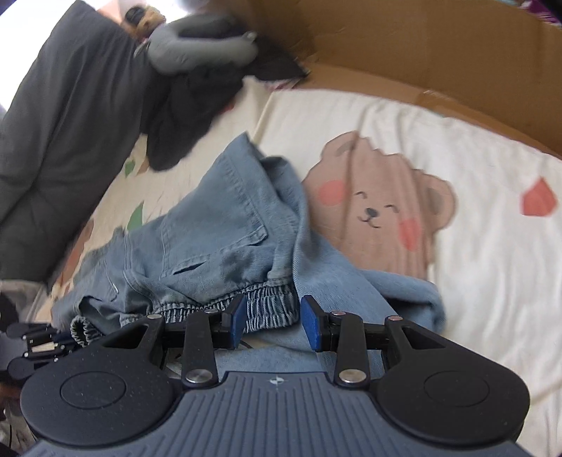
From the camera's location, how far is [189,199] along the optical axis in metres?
0.34

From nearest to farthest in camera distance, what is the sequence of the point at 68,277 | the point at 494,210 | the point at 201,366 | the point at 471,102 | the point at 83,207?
the point at 201,366 → the point at 494,210 → the point at 471,102 → the point at 68,277 → the point at 83,207

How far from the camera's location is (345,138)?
35.2 centimetres

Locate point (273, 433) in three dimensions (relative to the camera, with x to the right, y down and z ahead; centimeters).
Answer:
(-0.1, 3.5, 3.8)

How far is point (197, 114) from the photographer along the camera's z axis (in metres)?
0.43

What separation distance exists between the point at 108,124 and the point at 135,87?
0.11 m

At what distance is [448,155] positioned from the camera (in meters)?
0.28

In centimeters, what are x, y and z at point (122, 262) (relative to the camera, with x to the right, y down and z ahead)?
(-23.9, 3.6, 34.4)

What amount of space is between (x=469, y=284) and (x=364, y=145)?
0.750 feet

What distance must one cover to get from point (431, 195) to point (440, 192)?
0.01 m

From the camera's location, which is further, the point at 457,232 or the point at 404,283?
the point at 457,232

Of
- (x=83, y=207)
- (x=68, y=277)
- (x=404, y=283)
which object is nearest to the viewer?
(x=404, y=283)

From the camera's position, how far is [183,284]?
0.27 metres

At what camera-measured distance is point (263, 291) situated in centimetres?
24.7

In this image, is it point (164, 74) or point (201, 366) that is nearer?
point (201, 366)

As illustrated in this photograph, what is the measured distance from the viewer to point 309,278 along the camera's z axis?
0.21 metres

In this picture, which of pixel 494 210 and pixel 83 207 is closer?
pixel 494 210

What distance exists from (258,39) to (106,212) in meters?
0.56

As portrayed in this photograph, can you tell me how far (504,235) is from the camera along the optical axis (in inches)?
8.42

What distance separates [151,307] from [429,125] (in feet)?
1.47

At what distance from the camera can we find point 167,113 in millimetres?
465

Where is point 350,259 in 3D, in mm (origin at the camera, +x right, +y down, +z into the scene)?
(74, 22, 271)

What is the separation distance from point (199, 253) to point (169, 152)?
0.27m
